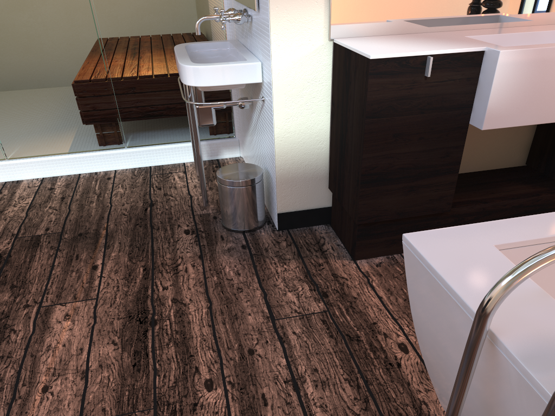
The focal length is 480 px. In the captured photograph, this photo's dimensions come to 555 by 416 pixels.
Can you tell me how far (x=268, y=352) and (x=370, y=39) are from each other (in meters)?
1.21

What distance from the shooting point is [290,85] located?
6.34 ft

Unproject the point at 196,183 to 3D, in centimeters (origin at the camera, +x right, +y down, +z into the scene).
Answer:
(-47, -26, 280)

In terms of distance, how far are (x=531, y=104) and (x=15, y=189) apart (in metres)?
2.67

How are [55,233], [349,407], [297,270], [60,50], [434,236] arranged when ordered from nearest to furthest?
1. [434,236]
2. [349,407]
3. [297,270]
4. [55,233]
5. [60,50]

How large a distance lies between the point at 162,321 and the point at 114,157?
1.54m

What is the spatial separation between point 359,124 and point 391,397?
3.04ft

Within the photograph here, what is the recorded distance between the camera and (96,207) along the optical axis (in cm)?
257

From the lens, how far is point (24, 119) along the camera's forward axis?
2.75 metres

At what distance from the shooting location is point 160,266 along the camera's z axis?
2065 mm

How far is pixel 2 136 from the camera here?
2773 millimetres

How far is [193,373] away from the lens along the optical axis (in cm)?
155

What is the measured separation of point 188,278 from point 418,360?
0.96 m

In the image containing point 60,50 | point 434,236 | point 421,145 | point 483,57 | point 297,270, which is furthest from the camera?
point 60,50

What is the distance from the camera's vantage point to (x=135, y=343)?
5.48 feet

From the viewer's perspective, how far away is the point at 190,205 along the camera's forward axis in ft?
8.40

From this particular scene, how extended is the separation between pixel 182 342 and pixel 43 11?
1.95 metres

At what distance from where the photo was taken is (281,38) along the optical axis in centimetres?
183

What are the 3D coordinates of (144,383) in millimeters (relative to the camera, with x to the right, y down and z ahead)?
(-419, 496, 1520)

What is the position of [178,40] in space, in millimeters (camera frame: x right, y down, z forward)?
(-561, -1056, 2722)

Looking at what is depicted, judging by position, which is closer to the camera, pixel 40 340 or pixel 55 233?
pixel 40 340

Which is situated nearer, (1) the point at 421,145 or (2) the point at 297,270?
(1) the point at 421,145

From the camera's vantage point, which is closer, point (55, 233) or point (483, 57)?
point (483, 57)
